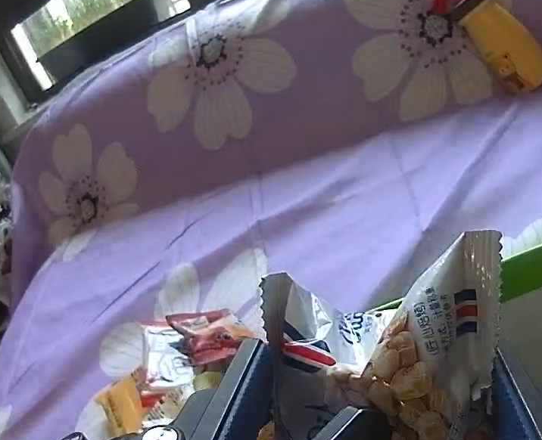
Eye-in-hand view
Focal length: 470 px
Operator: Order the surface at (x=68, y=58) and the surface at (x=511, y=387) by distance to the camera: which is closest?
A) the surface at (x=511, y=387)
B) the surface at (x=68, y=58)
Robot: A)
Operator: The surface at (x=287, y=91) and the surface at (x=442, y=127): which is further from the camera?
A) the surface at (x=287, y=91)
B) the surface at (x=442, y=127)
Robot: A)
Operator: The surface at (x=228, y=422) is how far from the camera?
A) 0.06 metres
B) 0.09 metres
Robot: B)
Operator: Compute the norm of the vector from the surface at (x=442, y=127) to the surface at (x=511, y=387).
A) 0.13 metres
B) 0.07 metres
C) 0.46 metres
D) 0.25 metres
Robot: C)
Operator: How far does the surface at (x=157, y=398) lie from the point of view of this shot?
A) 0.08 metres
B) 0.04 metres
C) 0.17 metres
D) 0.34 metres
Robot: D)
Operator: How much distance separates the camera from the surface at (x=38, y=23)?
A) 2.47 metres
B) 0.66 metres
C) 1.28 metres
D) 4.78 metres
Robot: C)
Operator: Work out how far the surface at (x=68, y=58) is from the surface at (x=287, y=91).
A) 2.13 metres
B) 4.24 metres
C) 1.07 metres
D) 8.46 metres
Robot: C)
